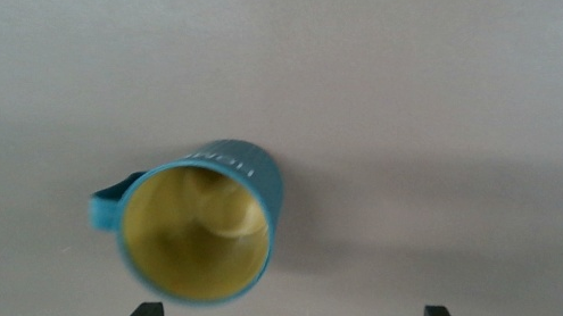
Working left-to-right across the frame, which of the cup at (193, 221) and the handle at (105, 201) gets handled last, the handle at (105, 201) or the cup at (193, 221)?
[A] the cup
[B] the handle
[A] the cup
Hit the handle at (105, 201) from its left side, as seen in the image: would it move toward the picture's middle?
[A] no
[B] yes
[B] yes
